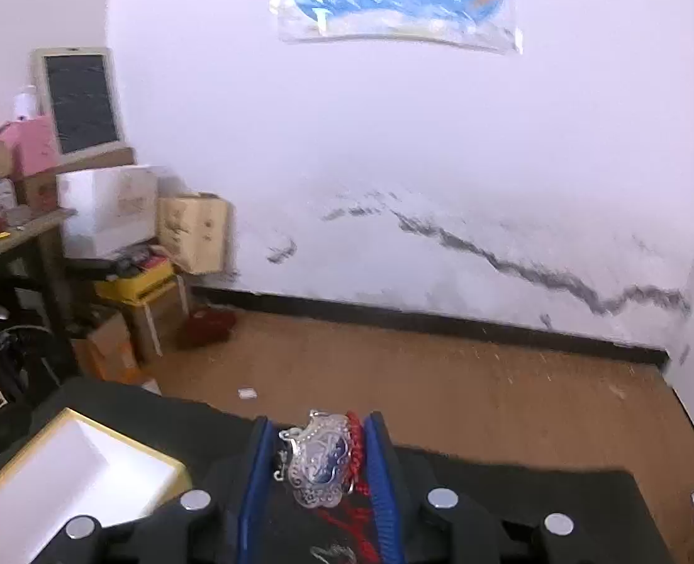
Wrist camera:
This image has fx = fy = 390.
farther of the surface at (545, 89) and the surface at (38, 491): surface at (545, 89)
the surface at (169, 425) range from camera (m): 0.6
distance camera to the surface at (593, 131) (m): 1.2
front-most of the surface at (413, 410), the surface at (452, 194): surface at (413, 410)
the surface at (463, 130) z-depth (m): 1.4
Euclidean the surface at (169, 425)–the surface at (38, 491) (m): 0.3
